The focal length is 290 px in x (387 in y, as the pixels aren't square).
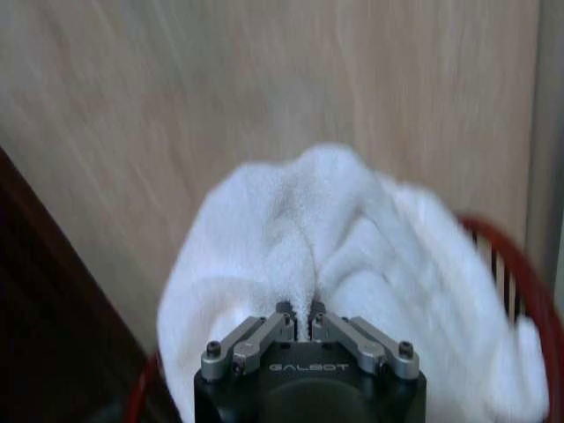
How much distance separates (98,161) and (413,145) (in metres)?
0.455

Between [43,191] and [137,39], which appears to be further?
[43,191]

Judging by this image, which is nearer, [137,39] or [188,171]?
[137,39]

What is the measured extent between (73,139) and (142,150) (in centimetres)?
8.6

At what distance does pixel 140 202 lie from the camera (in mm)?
423

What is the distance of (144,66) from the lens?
1.177ft

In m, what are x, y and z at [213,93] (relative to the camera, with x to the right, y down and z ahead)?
(-0.094, -0.121, 0.378)

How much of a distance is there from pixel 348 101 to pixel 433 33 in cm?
12.3

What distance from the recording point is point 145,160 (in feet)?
1.323

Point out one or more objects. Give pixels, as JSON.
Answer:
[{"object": "towel", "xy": [352, 265]}]

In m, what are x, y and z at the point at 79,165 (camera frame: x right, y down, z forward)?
(-0.284, -0.053, 0.393)

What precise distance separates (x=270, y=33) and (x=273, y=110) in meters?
0.072

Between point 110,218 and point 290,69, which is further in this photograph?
point 110,218

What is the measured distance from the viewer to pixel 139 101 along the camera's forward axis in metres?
0.373

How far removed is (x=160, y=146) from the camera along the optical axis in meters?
0.398

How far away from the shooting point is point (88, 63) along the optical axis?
1.150ft

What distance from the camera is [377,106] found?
40.0 cm

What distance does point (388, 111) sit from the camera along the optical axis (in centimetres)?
40.5
